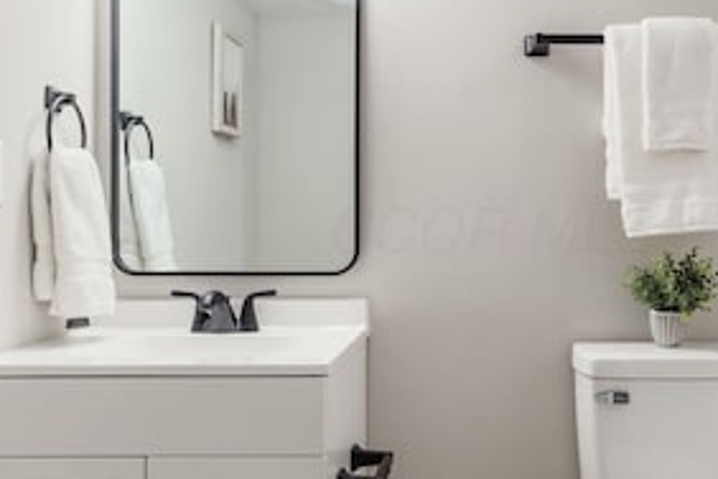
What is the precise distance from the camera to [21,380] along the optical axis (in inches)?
59.5

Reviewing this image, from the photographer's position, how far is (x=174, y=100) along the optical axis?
2.03 m

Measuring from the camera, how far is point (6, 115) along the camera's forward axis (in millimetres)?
1699

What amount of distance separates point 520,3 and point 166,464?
4.04 feet

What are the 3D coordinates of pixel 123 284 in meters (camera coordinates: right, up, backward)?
(-0.52, -0.10, -2.07)

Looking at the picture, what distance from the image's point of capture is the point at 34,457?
4.93 ft

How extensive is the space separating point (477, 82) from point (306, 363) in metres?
0.85

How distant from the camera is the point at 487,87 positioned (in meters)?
1.95

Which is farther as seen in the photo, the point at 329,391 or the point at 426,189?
the point at 426,189

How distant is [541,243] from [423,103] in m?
0.42

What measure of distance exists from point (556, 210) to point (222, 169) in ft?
2.52

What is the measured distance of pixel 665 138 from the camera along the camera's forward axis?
5.65ft

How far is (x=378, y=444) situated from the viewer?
2015 mm

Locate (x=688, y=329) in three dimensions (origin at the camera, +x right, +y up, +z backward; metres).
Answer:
(0.76, -0.21, -1.90)

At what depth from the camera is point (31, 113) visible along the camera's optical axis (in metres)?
1.79

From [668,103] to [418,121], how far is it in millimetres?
568

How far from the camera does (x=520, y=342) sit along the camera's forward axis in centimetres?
196

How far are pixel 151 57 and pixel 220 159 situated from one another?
0.92ft

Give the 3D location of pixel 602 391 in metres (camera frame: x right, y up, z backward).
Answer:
(0.50, -0.31, -1.72)

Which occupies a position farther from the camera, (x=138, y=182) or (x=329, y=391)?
(x=138, y=182)

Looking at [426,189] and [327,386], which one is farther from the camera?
[426,189]
